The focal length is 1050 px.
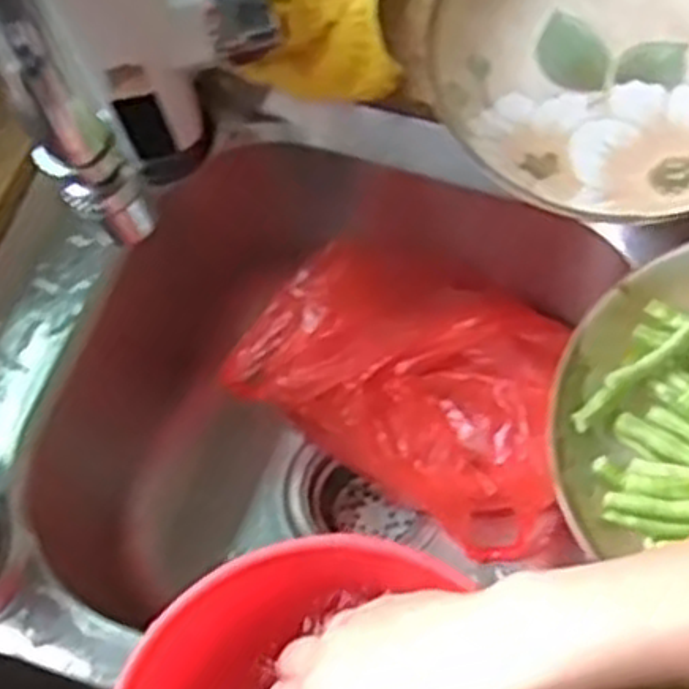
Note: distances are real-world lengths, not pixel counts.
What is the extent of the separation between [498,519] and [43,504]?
0.271 metres

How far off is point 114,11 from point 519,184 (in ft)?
0.672

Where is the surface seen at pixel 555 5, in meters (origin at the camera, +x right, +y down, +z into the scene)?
(0.114, -0.179, 0.589)

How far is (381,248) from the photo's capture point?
0.659 metres

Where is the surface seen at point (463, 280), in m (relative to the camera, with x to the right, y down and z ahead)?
(0.075, -0.038, 0.664)

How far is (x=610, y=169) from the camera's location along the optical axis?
0.547 metres

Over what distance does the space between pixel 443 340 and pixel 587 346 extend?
0.555 feet

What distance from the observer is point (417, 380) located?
643mm

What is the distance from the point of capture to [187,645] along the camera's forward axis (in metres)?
0.422

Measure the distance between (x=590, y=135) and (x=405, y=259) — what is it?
0.489 ft

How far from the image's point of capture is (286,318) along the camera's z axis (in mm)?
620

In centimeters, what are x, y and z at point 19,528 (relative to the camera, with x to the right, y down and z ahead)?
(-16.8, 9.7, 54.6)

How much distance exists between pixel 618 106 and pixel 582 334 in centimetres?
14.7

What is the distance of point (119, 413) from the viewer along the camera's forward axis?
61.4 cm

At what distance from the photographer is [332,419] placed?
0.653 m

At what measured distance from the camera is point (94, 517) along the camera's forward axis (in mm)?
591

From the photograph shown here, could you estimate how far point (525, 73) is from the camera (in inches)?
22.59

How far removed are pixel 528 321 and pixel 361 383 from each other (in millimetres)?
110
